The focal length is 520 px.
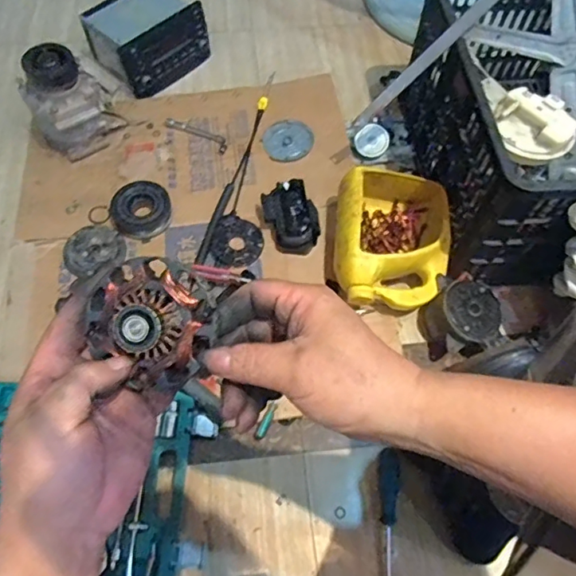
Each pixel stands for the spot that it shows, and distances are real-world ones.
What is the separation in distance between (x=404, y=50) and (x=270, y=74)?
1.029 ft

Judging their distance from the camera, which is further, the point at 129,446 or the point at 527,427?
the point at 129,446

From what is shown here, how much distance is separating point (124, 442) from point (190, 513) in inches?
18.65

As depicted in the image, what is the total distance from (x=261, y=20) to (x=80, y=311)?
3.693ft

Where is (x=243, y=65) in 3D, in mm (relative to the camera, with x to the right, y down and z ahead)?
(-101, -506, 1166)

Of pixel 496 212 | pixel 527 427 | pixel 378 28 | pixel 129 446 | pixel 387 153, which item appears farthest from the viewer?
pixel 378 28

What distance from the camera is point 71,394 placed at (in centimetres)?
26.9

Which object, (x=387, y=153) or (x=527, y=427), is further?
(x=387, y=153)

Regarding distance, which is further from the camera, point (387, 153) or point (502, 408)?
point (387, 153)

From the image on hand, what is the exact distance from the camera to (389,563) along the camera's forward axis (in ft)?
2.332

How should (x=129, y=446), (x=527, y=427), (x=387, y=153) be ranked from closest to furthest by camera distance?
(x=527, y=427) < (x=129, y=446) < (x=387, y=153)

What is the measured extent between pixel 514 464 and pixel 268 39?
1.155 meters

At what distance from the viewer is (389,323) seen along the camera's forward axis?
862 millimetres

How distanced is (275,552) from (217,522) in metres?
0.087

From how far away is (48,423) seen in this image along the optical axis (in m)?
0.258

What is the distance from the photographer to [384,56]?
1.186 metres

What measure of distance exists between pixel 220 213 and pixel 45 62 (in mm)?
401

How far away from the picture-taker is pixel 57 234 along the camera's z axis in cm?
93.4

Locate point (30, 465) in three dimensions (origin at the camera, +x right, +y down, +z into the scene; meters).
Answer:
(-0.124, 0.086, 0.252)

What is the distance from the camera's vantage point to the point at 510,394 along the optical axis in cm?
28.5

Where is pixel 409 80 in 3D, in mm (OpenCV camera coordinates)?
(196, -337, 837)

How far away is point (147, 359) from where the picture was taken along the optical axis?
12.08 inches

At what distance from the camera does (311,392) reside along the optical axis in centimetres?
27.9
